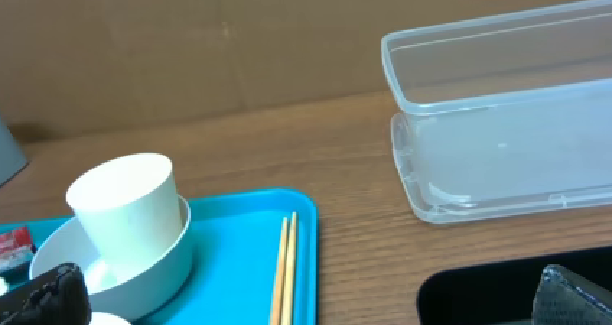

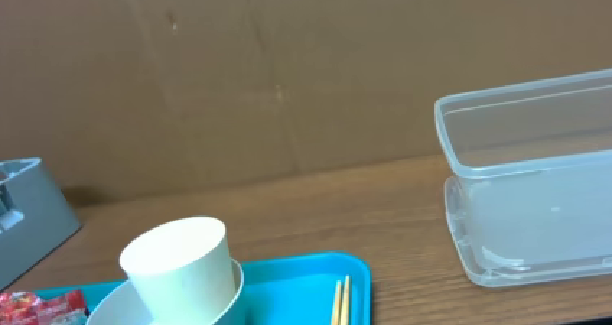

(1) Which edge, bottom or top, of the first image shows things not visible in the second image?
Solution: bottom
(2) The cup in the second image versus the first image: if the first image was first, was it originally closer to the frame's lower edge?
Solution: no
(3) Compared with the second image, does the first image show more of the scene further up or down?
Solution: down
